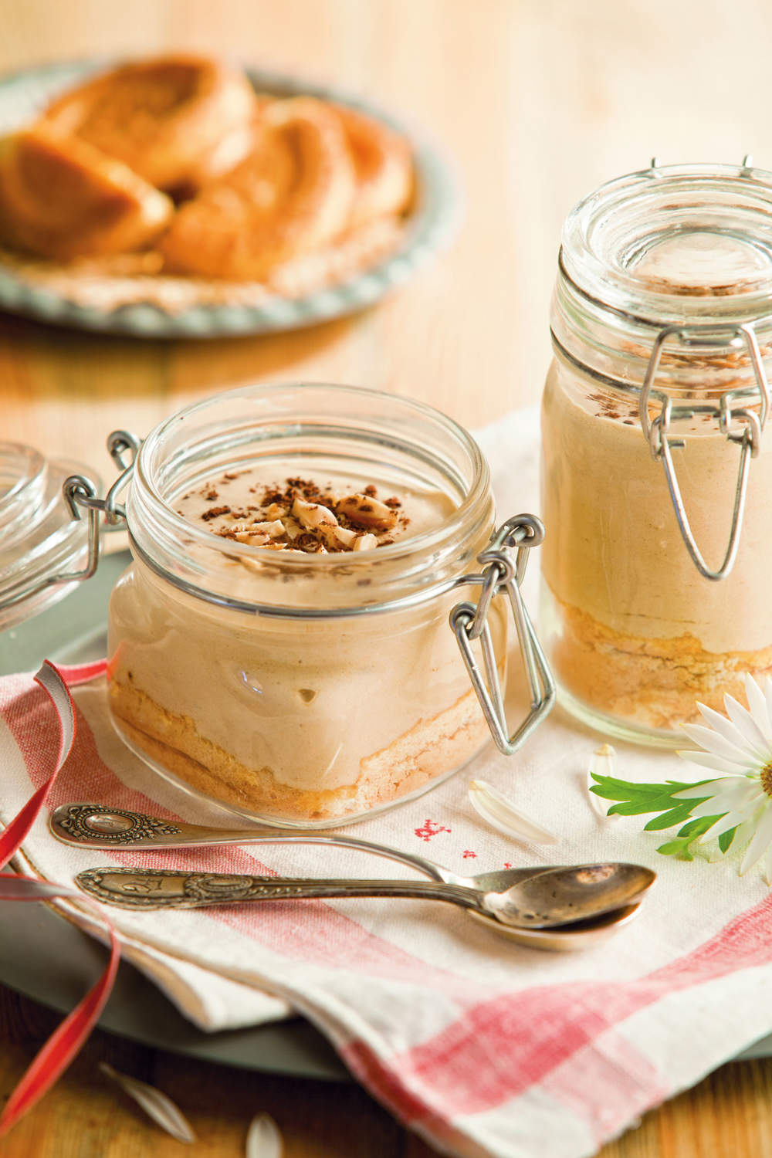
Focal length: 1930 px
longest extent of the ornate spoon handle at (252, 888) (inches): 4
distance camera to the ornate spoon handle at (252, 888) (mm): 444
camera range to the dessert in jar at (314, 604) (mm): 439
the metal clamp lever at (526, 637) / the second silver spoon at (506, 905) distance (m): 0.07
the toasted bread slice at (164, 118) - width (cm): 6
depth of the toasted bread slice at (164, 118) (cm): 81
